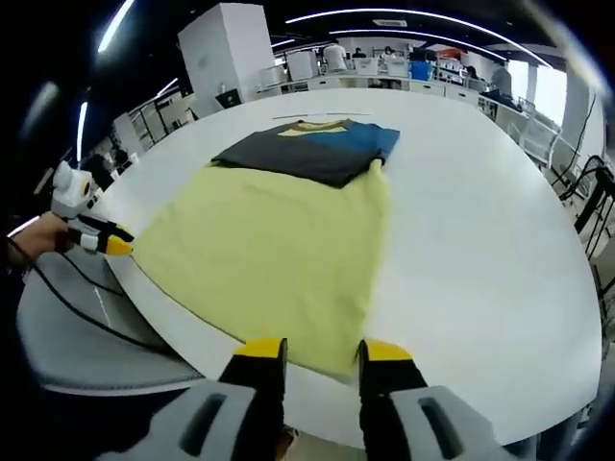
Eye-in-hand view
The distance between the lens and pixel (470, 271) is 0.13 m.
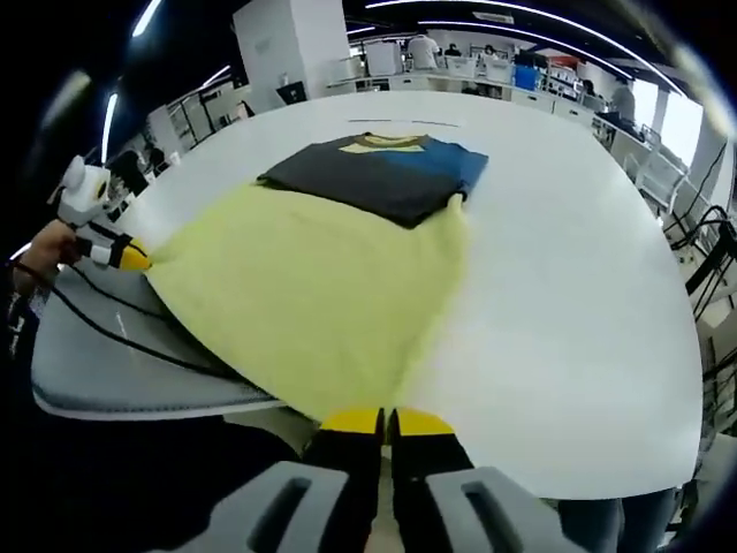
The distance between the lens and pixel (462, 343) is 0.15 m.
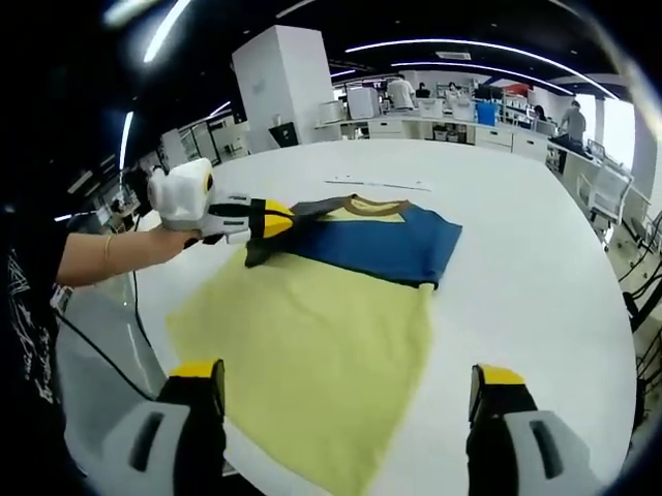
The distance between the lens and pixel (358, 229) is 0.36 m.
